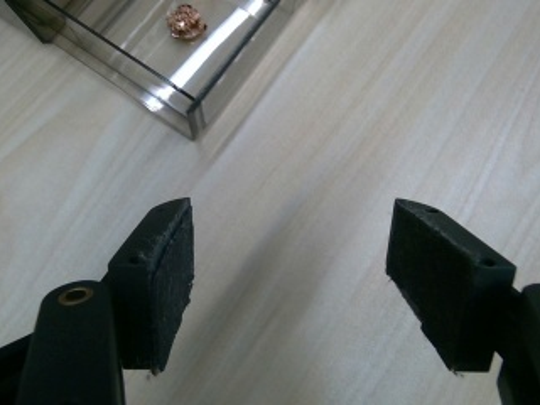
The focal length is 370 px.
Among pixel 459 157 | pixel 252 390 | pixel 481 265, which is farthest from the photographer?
pixel 459 157

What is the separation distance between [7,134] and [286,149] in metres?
0.123

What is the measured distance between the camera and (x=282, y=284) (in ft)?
0.505

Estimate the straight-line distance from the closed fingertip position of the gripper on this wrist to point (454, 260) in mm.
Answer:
49

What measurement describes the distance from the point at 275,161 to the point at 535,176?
0.396 ft

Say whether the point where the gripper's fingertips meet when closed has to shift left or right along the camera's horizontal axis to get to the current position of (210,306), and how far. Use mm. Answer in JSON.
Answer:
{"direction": "left", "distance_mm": 31}

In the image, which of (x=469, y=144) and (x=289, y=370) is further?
(x=469, y=144)

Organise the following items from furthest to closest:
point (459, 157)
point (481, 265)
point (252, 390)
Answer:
point (459, 157) → point (252, 390) → point (481, 265)

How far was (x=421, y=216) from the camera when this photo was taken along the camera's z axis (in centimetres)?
9.0

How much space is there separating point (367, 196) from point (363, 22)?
0.087 m

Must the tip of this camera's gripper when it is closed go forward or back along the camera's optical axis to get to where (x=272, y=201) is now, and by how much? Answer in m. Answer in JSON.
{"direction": "forward", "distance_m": 0.046}

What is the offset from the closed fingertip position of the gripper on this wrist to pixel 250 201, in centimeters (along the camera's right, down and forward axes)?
(-1.5, -0.8, 4.6)

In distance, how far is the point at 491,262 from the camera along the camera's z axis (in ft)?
0.236

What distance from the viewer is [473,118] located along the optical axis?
174 mm

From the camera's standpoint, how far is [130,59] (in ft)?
0.456

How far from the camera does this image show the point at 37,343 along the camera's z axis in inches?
2.14

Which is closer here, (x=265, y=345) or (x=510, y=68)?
(x=265, y=345)

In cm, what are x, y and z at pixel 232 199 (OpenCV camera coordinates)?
(-1.7, -0.1, 15.9)

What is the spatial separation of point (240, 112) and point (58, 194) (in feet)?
0.286

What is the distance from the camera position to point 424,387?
0.495 ft

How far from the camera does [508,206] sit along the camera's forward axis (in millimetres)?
168

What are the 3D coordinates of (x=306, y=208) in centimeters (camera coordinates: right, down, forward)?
(1.6, 0.3, 16.1)

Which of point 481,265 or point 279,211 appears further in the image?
point 279,211

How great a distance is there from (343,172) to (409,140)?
3.5 centimetres

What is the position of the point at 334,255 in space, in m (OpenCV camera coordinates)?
(0.028, 0.023, 0.158)

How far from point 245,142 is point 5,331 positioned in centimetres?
12.5

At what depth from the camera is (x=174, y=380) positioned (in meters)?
0.144
